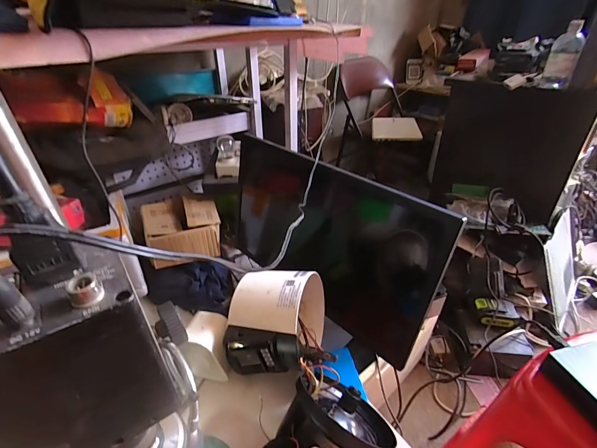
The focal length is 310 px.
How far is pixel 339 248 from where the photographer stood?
118.6cm

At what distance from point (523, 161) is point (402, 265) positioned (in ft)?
2.696

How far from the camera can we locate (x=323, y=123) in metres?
1.336

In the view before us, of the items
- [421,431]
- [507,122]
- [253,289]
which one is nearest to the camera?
[253,289]

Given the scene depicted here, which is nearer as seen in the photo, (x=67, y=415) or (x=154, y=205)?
(x=67, y=415)

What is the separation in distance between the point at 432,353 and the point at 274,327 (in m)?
0.795

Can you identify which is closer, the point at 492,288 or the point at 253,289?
the point at 253,289

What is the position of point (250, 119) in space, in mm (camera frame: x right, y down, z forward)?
(-176, -391, 1172)

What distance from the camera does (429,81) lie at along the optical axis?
1902 mm

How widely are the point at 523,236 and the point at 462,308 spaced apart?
0.977 ft

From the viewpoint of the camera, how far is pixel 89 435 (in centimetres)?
14.8

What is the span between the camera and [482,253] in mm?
980

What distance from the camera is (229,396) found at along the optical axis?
46.2 centimetres

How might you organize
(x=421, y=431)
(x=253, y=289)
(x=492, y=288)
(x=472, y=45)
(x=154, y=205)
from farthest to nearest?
(x=472, y=45), (x=154, y=205), (x=492, y=288), (x=421, y=431), (x=253, y=289)

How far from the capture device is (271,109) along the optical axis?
3.771ft

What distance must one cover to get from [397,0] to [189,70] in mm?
1351

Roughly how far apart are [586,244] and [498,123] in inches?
28.48

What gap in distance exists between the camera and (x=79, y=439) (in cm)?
14.4

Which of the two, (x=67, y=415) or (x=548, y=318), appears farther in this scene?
(x=548, y=318)

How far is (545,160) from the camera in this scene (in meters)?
1.045

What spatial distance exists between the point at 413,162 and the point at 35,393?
2.114 m

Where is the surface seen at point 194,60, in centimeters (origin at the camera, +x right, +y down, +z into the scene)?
(-39.9, -63.4, 122.2)

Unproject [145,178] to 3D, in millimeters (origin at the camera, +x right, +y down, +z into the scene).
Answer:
(-601, -178, 1251)
